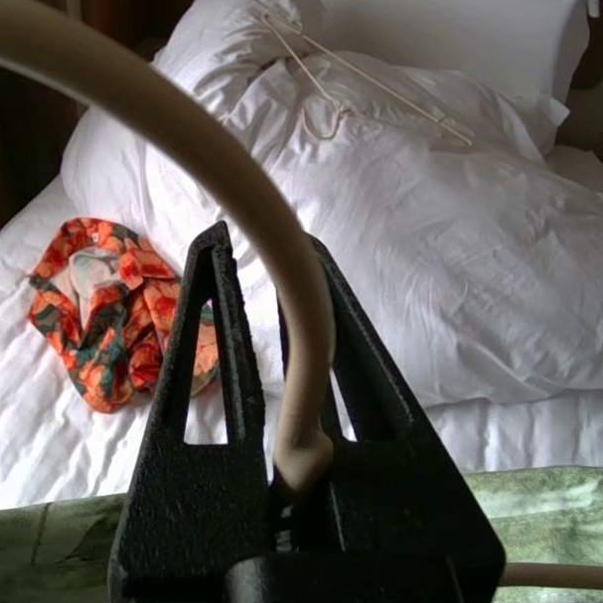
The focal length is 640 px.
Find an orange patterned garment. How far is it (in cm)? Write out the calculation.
Position in the image: (106, 283)
Endpoints: (52, 346), (168, 267)
Apparent span = √((168 − 52)² + (346 − 267)²) = 140 px
Real span ≈ 23.0 cm
Distance from the camera = focal length × real span ÷ apparent span = 640 × 23.0 ÷ 140 = 105.1 cm
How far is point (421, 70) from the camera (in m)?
1.251
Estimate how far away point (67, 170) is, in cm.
131.4
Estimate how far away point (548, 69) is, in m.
1.221
